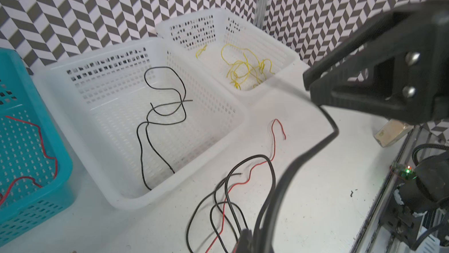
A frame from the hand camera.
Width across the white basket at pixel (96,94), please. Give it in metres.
The white basket at pixel (96,94): about 0.268 m.
